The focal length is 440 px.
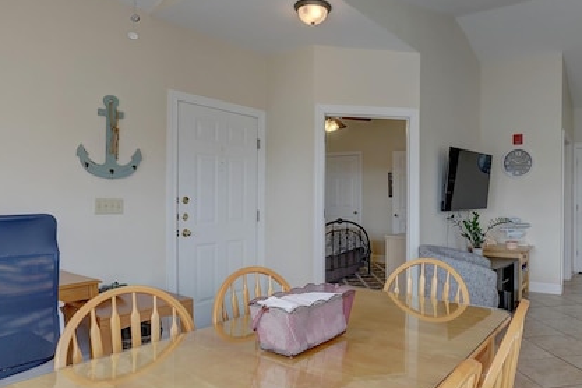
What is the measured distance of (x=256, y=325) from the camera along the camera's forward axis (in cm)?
142

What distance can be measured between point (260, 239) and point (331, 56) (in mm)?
1840

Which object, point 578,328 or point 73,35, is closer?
point 73,35

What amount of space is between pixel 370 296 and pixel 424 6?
3.11 m

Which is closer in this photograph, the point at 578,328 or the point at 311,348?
the point at 311,348

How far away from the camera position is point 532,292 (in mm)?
5066

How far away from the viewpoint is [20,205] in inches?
111

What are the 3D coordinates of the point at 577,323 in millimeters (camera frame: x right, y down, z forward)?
(2747, 1239, 3884)

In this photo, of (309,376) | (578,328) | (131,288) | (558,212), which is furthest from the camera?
(558,212)

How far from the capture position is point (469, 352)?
137 centimetres

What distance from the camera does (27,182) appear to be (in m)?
2.85

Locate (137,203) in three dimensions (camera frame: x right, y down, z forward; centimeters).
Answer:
(-112, 7, 340)

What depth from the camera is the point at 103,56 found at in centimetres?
319

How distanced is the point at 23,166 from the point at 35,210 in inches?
10.6

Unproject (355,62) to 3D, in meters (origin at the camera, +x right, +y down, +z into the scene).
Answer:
(0.60, -1.21, 3.94)

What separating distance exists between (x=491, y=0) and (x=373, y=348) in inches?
152

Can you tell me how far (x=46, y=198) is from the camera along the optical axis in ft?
9.60

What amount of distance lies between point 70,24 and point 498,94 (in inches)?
186

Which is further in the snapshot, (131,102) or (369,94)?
(369,94)

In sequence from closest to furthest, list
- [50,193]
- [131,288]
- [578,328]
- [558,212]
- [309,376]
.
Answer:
[309,376] < [131,288] < [50,193] < [578,328] < [558,212]

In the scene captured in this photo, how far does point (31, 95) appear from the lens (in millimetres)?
2875

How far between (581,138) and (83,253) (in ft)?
22.6

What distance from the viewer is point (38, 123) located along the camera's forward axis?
2906 millimetres
